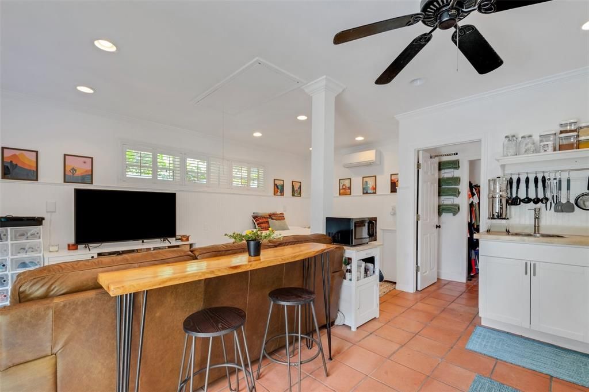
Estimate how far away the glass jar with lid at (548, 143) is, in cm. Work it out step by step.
Edge pixels: (547, 132), (547, 152)
True span ≈ 20.3 cm
Span in the image = 152 − 132 = 20 px
Focal length ≈ 260 px
Distance from the camera = focal length × true span ÷ span in the image = 260 × 20.3 ÷ 20 = 263.9 cm
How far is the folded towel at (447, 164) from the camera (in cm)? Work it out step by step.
Edge pixels: (438, 165), (459, 164)
True span ≈ 34.8 cm
Span in the image = √((459 − 438)² + (165 − 164)²) = 21 px
Distance from the camera = focal length × true span ÷ span in the image = 260 × 34.8 ÷ 21 = 430.9 cm
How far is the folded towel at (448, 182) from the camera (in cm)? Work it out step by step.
Edge pixels: (438, 181), (460, 181)
True span ≈ 35.7 cm
Span in the image = 460 − 438 = 22 px
Distance from the camera = focal length × true span ÷ span in the image = 260 × 35.7 ÷ 22 = 421.9 cm
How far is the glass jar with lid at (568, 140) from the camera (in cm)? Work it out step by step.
Edge pixels: (568, 132), (568, 150)
True span ≈ 17.3 cm
Span in the image = 150 − 132 = 18 px
Distance from the camera = focal length × true span ÷ span in the image = 260 × 17.3 ÷ 18 = 249.9 cm
